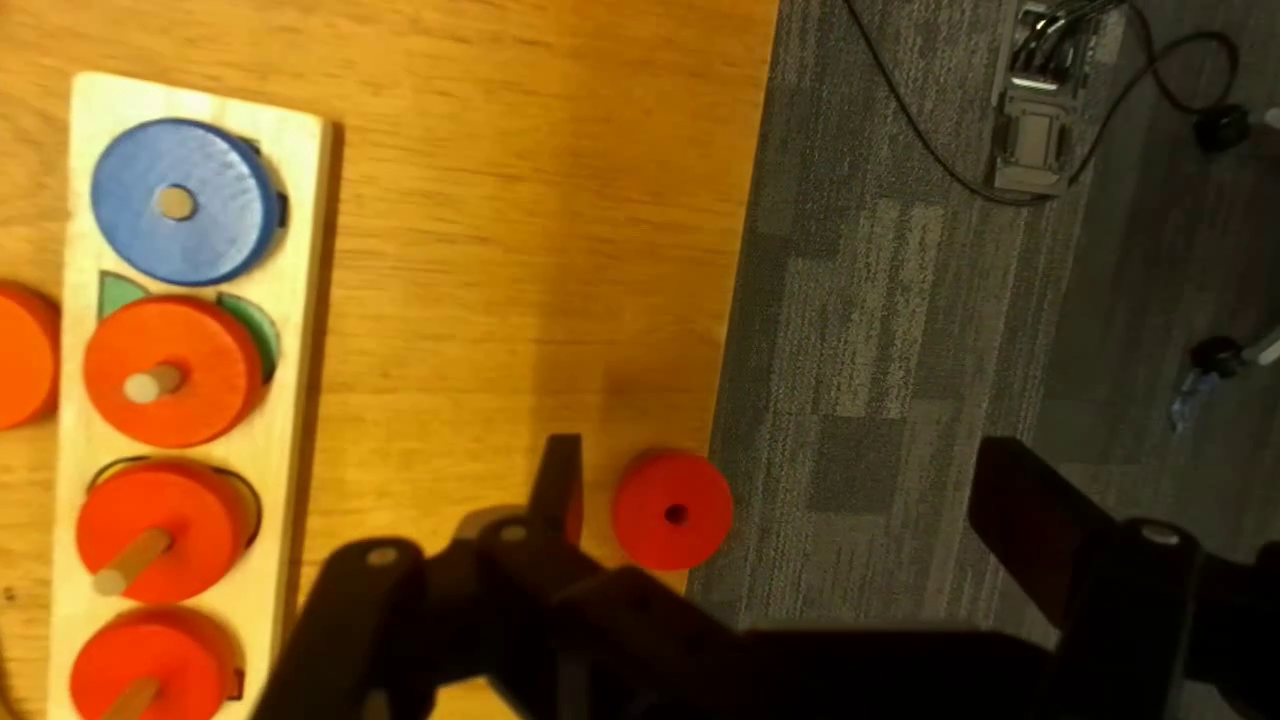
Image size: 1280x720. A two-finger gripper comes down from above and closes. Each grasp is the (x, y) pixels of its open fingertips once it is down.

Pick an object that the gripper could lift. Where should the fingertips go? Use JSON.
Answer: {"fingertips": [[58, 452], [262, 601]]}

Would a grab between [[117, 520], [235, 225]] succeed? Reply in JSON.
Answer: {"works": false, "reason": "blocked"}

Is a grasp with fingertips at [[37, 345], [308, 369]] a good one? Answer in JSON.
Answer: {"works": true}

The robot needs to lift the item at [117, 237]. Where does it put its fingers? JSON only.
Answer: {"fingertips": [[10, 353], [317, 320]]}

